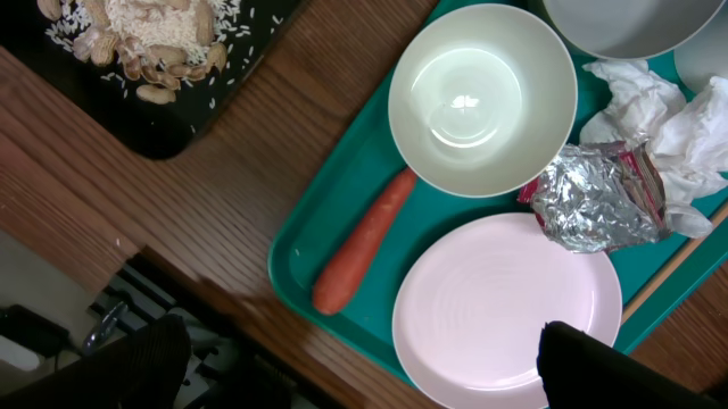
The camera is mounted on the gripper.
The real-world width of the small white round bowl at <484, 96> is close to 0.12 m.
The distance from the camera to the crumpled silver foil wrapper at <592, 198> is 0.25 m.
